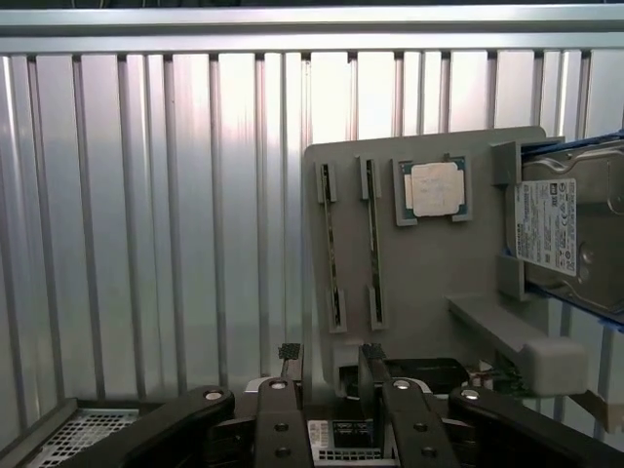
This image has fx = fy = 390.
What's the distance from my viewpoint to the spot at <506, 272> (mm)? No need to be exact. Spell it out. three hundred twenty millimetres
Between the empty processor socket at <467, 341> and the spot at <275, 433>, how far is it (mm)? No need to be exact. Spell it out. no empty processor socket visible
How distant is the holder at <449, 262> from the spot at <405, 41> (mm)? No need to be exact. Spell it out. one hundred ninety-five millimetres
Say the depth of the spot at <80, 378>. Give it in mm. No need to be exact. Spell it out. three hundred sixty-three millimetres
